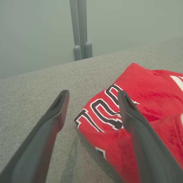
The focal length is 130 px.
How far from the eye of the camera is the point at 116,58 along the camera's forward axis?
283mm

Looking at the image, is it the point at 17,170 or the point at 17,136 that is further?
the point at 17,136

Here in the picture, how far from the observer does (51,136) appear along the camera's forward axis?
0.073m

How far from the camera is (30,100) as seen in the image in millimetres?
206

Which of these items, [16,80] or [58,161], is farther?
[16,80]

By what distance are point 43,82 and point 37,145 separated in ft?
0.621

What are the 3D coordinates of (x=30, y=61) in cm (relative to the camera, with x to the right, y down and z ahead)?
(-26.4, -13.0, 52.6)

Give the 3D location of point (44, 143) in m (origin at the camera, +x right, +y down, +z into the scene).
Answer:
(-0.026, 0.028, 0.067)

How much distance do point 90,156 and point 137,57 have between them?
0.232 m

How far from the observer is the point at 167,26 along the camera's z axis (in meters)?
0.723

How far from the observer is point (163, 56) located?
0.963 feet

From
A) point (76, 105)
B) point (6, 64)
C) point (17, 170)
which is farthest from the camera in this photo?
point (6, 64)

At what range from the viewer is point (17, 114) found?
0.611 feet

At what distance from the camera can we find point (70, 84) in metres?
0.230

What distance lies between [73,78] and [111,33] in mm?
465

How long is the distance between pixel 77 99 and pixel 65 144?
7.3 cm

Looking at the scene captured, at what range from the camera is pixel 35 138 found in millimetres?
67
